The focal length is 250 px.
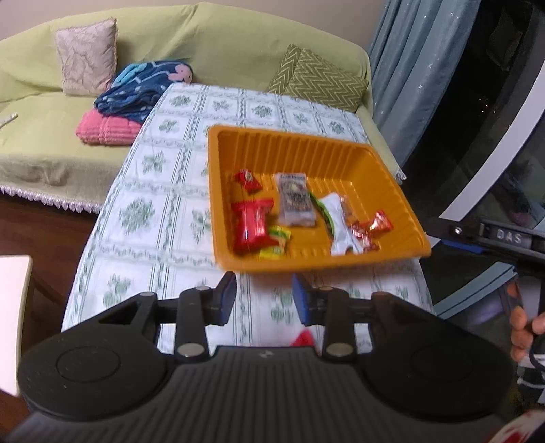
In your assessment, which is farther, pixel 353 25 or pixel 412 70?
pixel 353 25

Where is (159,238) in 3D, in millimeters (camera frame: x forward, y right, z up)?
(274, -122, -26)

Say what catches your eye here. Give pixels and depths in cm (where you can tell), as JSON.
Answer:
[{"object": "curtain", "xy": [409, 68], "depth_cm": 86.7}, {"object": "orange tray", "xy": [307, 150], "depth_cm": 37.1}, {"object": "green-patterned white cloth", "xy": [164, 211], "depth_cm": 29.7}, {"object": "white packet", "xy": [341, 225], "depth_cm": 32.0}, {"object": "grey packet", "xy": [295, 199], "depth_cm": 33.1}, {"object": "green sofa", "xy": [41, 130]}]

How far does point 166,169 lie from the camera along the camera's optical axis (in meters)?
0.342

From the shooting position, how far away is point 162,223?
28.7 centimetres

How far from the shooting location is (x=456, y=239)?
177 millimetres

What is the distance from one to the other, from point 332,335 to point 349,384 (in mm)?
21

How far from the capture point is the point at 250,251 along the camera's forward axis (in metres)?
0.285

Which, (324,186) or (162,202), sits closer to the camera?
(162,202)

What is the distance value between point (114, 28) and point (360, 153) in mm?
1190

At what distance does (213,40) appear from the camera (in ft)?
3.146

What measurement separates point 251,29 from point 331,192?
1003 mm

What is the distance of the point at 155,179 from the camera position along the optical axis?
32.6 cm

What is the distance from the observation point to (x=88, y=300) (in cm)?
20.4

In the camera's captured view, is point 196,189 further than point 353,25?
No

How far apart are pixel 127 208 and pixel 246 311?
0.190 meters

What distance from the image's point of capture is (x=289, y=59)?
3.270 feet

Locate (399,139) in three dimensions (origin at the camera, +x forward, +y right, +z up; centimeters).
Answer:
(99.6, 60.1, 34.3)
